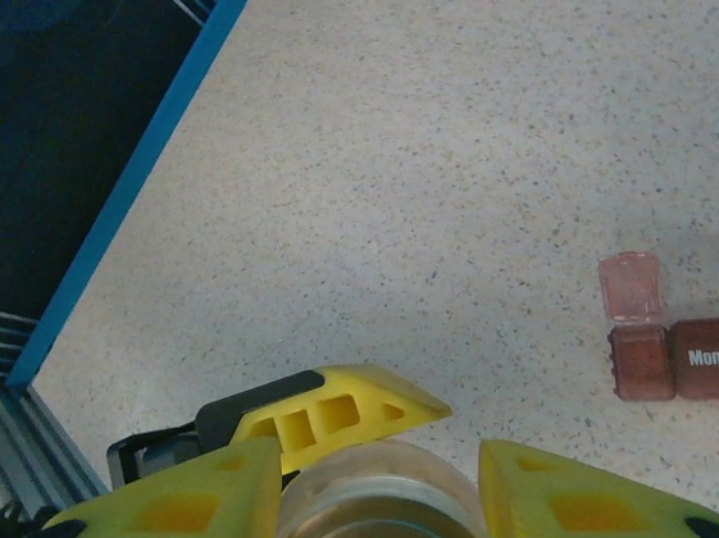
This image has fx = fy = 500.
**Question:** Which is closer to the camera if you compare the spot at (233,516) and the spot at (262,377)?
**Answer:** Weighing the spot at (233,516) against the spot at (262,377) for camera distance, the nearer is the spot at (233,516).

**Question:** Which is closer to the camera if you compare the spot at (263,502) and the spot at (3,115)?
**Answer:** Weighing the spot at (263,502) against the spot at (3,115) for camera distance, the nearer is the spot at (263,502).

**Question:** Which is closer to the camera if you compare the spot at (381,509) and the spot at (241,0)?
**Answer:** Weighing the spot at (381,509) against the spot at (241,0) for camera distance, the nearer is the spot at (381,509).

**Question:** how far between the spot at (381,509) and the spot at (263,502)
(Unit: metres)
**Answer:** The Euclidean distance from the spot at (381,509) to the spot at (263,502) measures 0.017 m.

